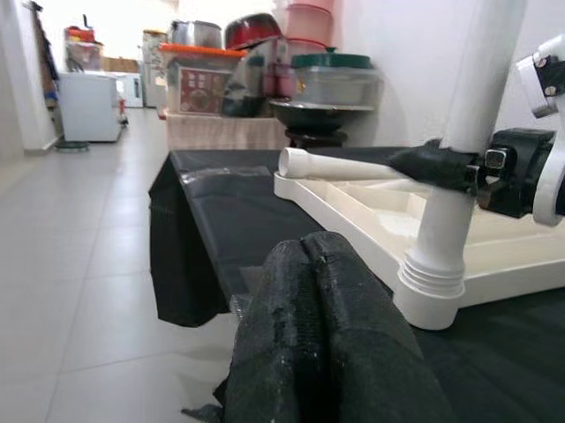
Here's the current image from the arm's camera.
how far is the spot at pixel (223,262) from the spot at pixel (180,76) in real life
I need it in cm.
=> 125.3 cm
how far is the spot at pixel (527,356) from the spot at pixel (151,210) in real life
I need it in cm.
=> 84.8 cm
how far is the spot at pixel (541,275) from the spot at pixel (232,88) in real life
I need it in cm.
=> 138.7 cm
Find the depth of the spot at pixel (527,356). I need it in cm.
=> 29.4 cm
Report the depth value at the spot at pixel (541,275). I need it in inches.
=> 14.5 in
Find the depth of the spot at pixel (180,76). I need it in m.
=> 1.446 m
